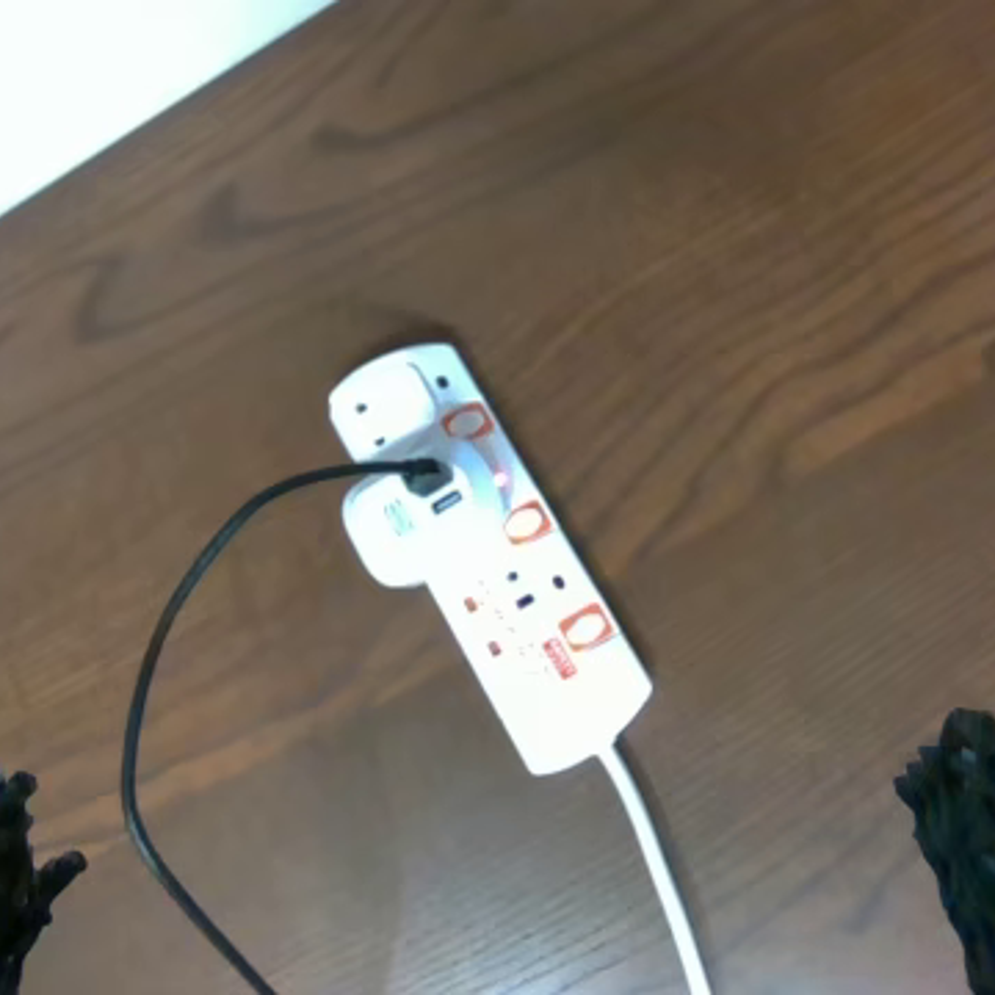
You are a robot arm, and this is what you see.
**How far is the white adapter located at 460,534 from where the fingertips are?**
0.29 m

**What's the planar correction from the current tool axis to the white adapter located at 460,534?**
right: 0.01 m / down: 0.10 m

